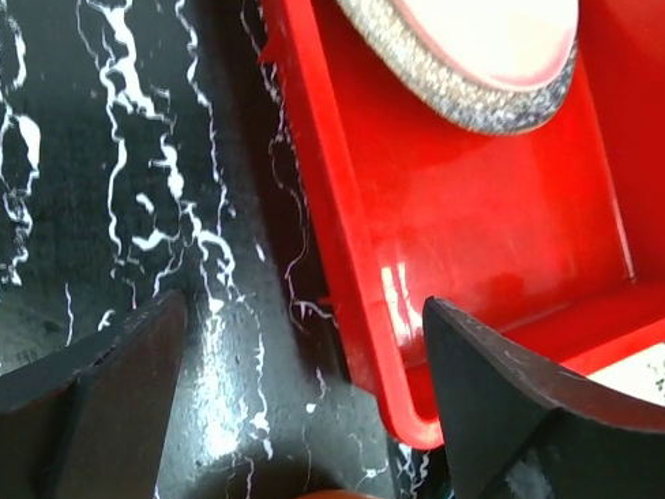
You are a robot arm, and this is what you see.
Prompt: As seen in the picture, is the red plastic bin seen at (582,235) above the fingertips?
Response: Yes.

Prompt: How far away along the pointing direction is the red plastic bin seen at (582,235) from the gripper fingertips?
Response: ~0.182 metres.

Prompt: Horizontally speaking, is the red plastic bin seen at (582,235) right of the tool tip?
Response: Yes.

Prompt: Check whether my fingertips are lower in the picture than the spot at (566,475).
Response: No.

